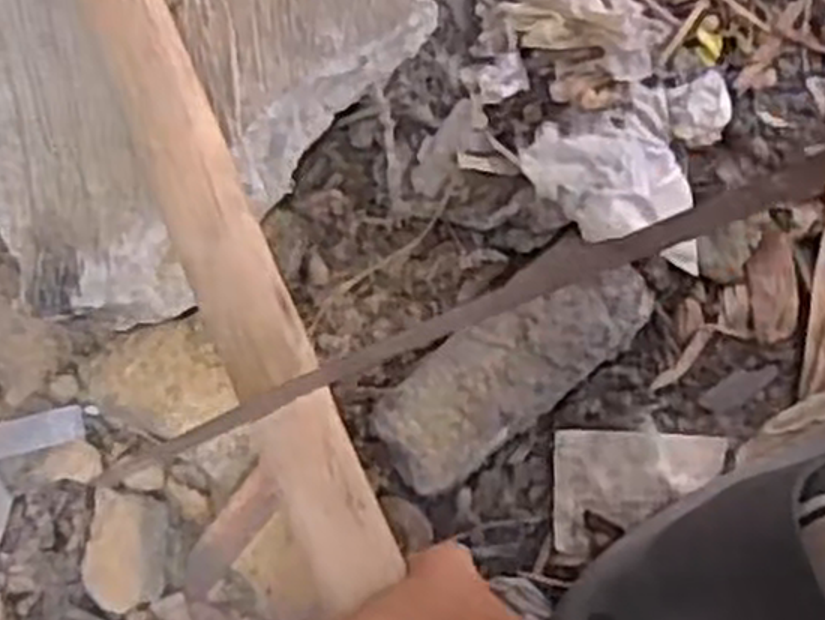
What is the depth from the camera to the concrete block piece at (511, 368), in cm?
57.8
